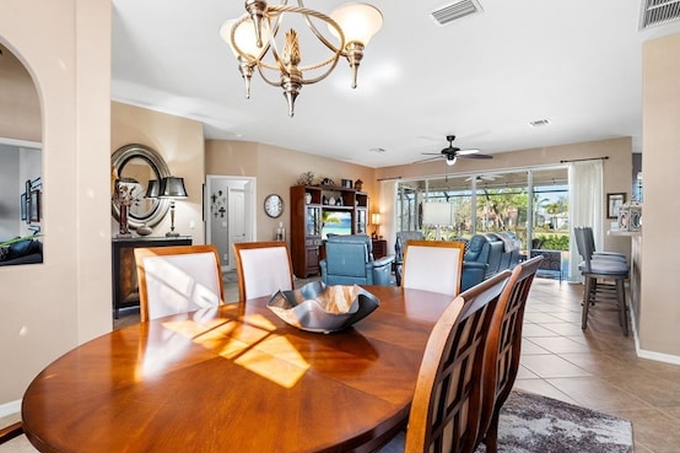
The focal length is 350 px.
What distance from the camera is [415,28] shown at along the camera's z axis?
2761 millimetres

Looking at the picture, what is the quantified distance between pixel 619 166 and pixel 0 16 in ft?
27.4

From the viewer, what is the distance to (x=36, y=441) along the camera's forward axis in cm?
66

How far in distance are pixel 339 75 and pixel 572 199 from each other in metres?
5.66

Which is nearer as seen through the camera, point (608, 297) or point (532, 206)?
point (608, 297)

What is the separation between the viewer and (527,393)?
2400mm

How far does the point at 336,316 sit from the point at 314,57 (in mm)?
2744

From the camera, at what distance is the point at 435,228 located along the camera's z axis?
8.89 metres

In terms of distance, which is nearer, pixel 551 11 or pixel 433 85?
pixel 551 11

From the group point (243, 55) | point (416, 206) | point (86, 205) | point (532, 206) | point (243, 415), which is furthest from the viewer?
point (416, 206)

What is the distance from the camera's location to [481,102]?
449 centimetres

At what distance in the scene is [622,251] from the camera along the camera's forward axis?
21.4 ft

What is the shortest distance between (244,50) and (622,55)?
135 inches

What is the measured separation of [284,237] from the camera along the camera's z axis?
23.5 feet

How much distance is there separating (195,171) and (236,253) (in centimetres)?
342

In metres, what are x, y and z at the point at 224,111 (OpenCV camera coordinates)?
(-1.59, -1.58, 4.70)

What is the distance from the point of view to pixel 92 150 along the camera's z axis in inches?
87.5

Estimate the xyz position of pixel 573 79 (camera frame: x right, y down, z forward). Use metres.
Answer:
(2.47, -1.56, 3.81)

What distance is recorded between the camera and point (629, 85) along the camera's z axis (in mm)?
4002

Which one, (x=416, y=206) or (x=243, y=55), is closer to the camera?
(x=243, y=55)

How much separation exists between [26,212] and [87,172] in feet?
2.66

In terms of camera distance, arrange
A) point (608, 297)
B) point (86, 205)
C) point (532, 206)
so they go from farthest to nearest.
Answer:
point (532, 206) > point (608, 297) > point (86, 205)

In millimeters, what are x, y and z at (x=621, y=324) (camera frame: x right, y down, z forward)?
(2794, 977, 3578)
